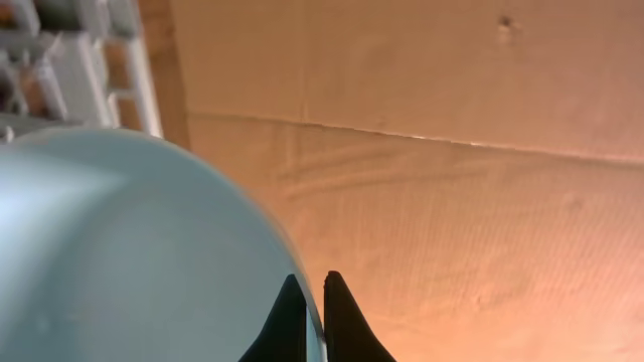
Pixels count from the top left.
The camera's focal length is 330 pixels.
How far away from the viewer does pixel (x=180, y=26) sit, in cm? 38.8
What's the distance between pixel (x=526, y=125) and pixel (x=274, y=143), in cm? 27.7
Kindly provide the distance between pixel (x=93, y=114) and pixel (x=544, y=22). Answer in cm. 38.6
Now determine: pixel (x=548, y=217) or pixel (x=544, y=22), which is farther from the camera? pixel (x=548, y=217)
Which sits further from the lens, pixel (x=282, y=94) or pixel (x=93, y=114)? pixel (x=282, y=94)
